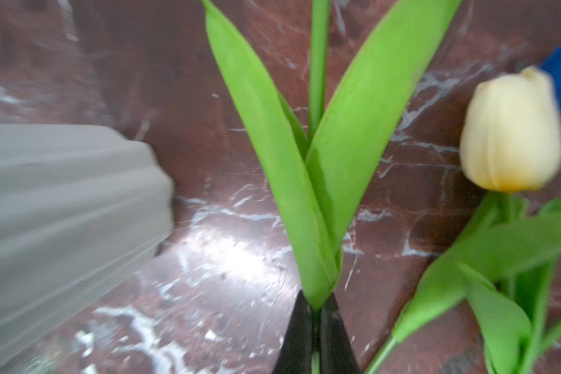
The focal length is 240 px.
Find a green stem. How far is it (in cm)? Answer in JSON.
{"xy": [322, 6], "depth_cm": 11.9}
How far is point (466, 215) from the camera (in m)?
0.128
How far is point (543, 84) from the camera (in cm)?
9.2
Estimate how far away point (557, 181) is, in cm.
12.2
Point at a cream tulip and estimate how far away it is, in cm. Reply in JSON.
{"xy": [513, 144], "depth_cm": 9.5}
